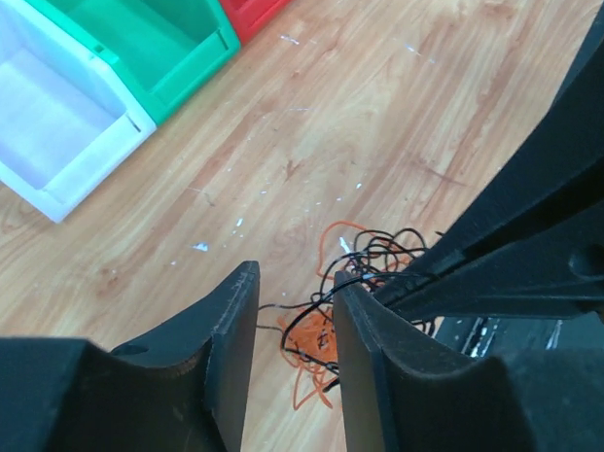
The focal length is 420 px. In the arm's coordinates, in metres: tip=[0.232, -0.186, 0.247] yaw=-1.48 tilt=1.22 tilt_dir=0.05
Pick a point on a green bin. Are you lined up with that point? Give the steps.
Green bin: at (157, 28)
Spot straight below the gripper: (264, 333)
Offset right in the image: about -0.130 m
Offset up in the image: about 0.308 m
Image right, in the arm's axes = (cos(yaw), sin(yaw)) = (cos(-1.48), sin(-1.48)) = (0.091, -0.996)
Image up, in the arm's axes = (-sin(yaw), cos(yaw)) = (0.996, 0.091)
Move = offset right * image right + offset up * image up = -0.130 * (0.091, -0.996) + 0.308 * (0.996, 0.091) = (0.295, 0.158) m
New position = tip + move = (0.232, -0.186) + (0.295, 0.158) = (0.527, -0.028) m
Length of the move = sqrt(0.295^2 + 0.158^2) = 0.335 m
Lined up (within 0.02 m)? 0.335 >= 0.02, so no
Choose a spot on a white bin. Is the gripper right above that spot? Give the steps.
White bin: at (27, 101)
Spot straight below the gripper: (264, 333)
Offset right in the image: about -0.237 m
Offset up in the image: about 0.205 m
Image right, in the arm's axes = (cos(yaw), sin(yaw)) = (cos(-1.48), sin(-1.48)) = (0.091, -0.996)
Image up, in the arm's axes = (-sin(yaw), cos(yaw)) = (0.996, 0.091)
Move = offset right * image right + offset up * image up = -0.237 * (0.091, -0.996) + 0.205 * (0.996, 0.091) = (0.183, 0.255) m
New position = tip + move = (0.232, -0.186) + (0.183, 0.255) = (0.415, 0.069) m
Length of the move = sqrt(0.183^2 + 0.255^2) = 0.314 m
Lined up (within 0.02 m)? 0.314 >= 0.02, so no
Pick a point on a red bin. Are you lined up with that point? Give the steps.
Red bin: at (251, 12)
Spot straight below the gripper: (264, 333)
Offset right in the image: about -0.030 m
Offset up in the image: about 0.306 m
Image right, in the arm's axes = (cos(yaw), sin(yaw)) = (cos(-1.48), sin(-1.48)) = (0.091, -0.996)
Image up, in the arm's axes = (-sin(yaw), cos(yaw)) = (0.996, 0.091)
Move = offset right * image right + offset up * image up = -0.030 * (0.091, -0.996) + 0.306 * (0.996, 0.091) = (0.302, 0.058) m
New position = tip + move = (0.232, -0.186) + (0.302, 0.058) = (0.534, -0.128) m
Length of the move = sqrt(0.302^2 + 0.058^2) = 0.308 m
Lined up (within 0.02 m)? 0.308 >= 0.02, so no
